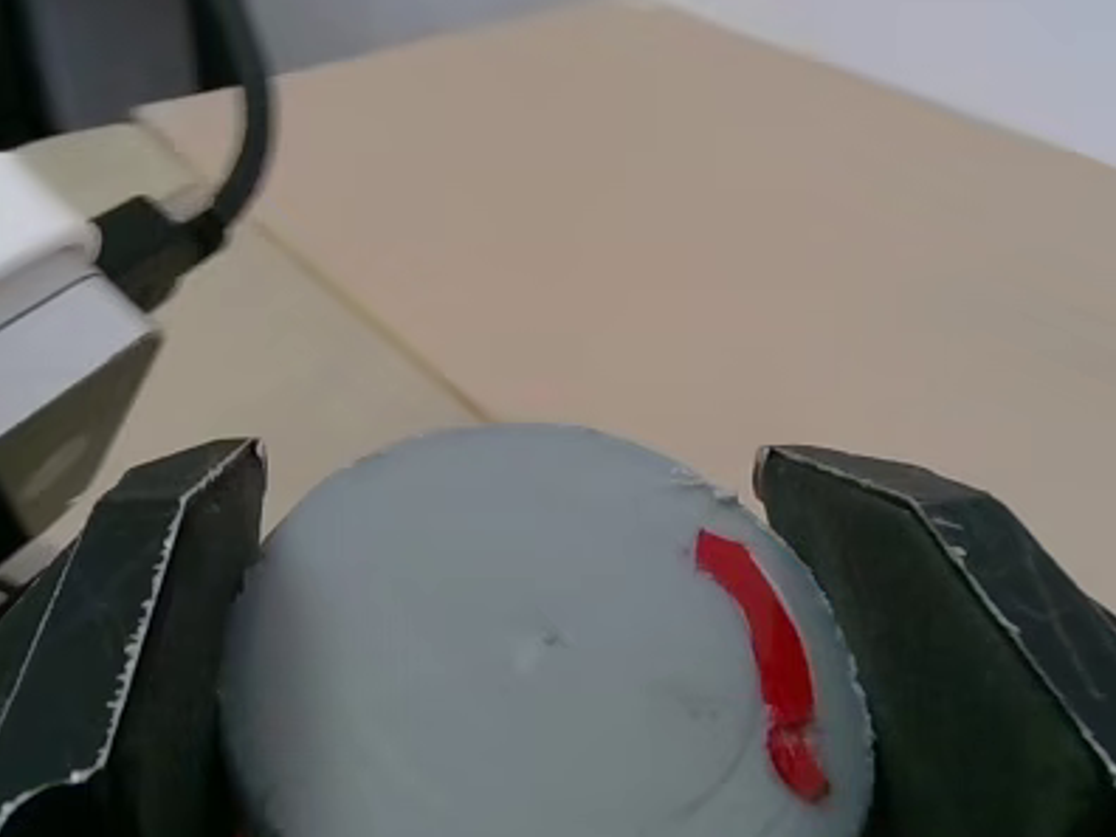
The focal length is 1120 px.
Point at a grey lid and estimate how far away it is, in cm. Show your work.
Pixel: (531, 689)
Opposite edges: (231, 614), (864, 827)
Apparent size = sqrt((864 - 231)^2 + (827 - 614)^2) = 668 px
Actual size: about 4.5 cm
Depth = focal length * actual size / apparent size = 1120 * 4.5 / 668 = 7.5 cm
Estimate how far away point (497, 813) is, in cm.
6.8
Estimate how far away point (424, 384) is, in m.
0.439
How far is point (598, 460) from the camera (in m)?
0.089
